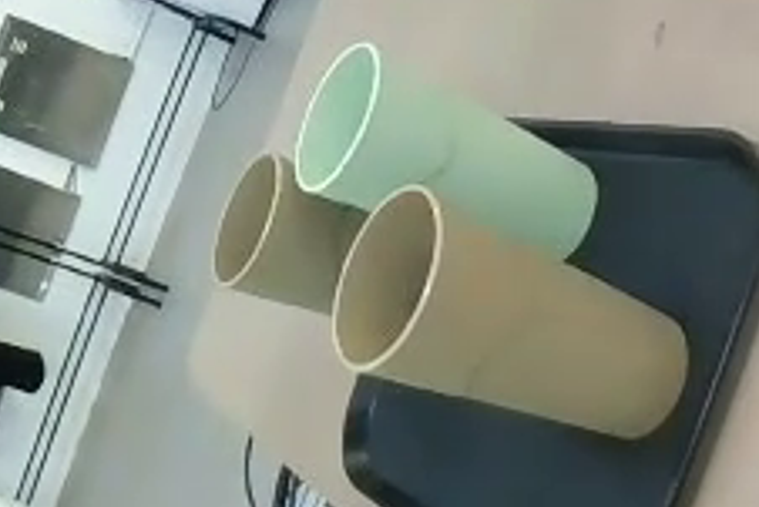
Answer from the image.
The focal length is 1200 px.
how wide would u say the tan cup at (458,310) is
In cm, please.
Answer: 7.2 centimetres
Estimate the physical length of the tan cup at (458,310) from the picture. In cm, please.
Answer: 17.0 centimetres
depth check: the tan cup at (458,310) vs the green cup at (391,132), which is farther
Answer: the green cup
